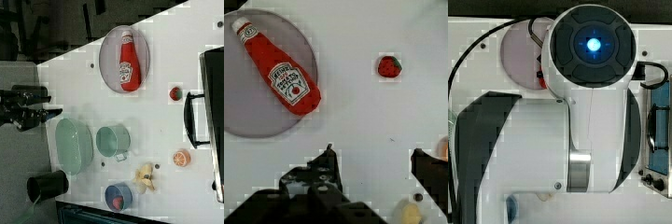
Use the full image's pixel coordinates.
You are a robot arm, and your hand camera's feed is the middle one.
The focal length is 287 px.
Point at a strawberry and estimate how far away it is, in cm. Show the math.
Pixel: (389, 66)
Endpoints: (378, 67), (400, 67)
Span in pixels = 400 − 378 = 22 px
Physical span ≈ 4.3 cm
Distance = focal length × physical span ÷ span in pixels = 287 × 4.3 ÷ 22 = 56.1 cm
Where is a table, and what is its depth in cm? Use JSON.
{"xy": [360, 107], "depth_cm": 56.0}
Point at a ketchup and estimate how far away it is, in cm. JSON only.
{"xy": [276, 70], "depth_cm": 47.3}
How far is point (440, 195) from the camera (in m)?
0.144
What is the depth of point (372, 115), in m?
0.561
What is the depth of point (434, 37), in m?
0.568
